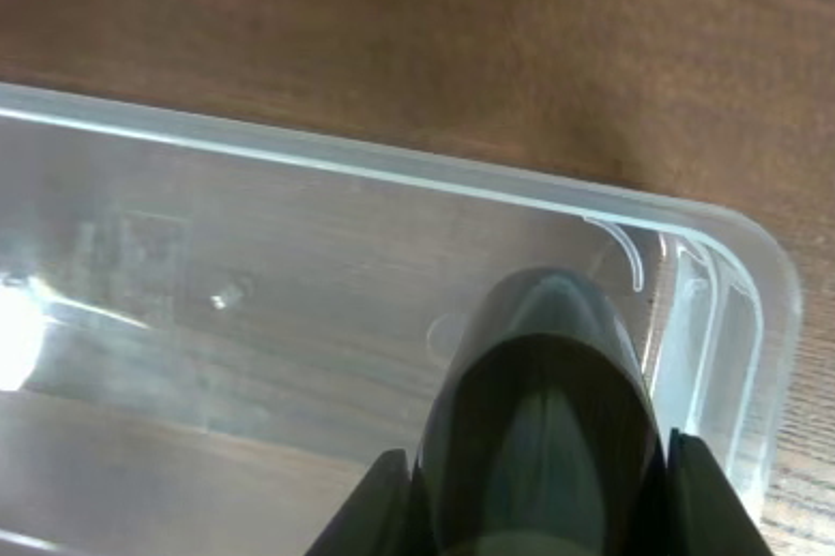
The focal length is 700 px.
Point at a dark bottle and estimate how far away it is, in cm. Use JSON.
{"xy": [537, 507], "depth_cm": 7.3}
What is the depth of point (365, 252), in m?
0.241
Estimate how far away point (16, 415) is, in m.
0.270
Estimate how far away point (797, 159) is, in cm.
21.8
